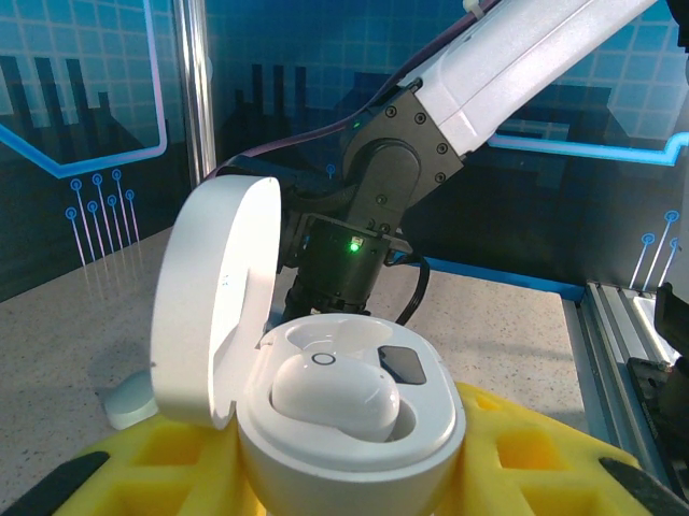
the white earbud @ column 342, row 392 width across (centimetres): 1.3
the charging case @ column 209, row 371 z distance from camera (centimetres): 6.3
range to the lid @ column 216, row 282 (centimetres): 6.2
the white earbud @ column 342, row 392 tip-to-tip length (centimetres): 2.3
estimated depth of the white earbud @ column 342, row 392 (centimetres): 7.0
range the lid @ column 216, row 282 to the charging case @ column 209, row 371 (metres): 0.014
